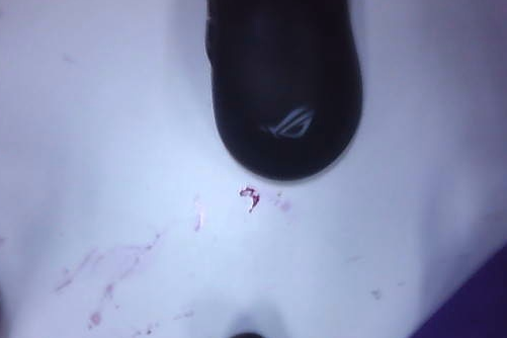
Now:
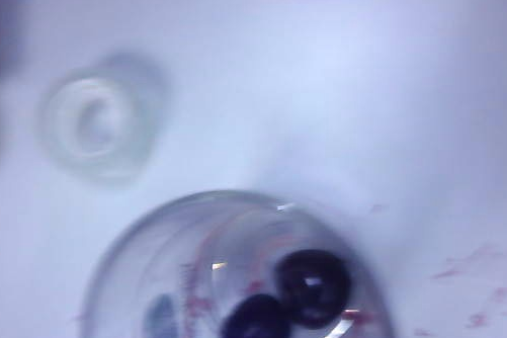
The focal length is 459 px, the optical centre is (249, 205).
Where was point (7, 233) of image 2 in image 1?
out of view
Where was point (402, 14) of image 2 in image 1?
[2, 86]
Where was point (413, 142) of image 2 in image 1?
[23, 179]
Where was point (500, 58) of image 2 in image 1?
[78, 105]
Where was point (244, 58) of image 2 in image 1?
out of view
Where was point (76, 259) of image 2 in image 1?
out of view
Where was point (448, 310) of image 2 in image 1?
[71, 316]
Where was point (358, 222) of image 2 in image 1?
out of view
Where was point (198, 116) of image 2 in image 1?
out of view
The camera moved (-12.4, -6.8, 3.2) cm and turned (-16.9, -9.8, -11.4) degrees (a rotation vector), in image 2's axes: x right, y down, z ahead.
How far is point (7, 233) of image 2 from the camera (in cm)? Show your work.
In image 1: out of view, so can't triangulate
Depth by eye ≈ 23.2 cm
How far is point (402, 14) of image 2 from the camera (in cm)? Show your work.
In image 1: (2, 86)
Lens distortion: small
Corrected for the turn = (2, 86) rotated by (16.9, 9.8, 11.4) degrees = (112, -104)
Disparity in x = 112 - 402 = -290 px
Pixels from centre = 112 - 249 = -137 px
Depth = (focal length · move right - pixels from centre · move ahead) / disparity = (459 · (-12.4) - (-137) · 3.2) / (-290) = (-5691.6 - (-438.4)) / (-290) = -5253.2 / (-290) = 18.1 cm
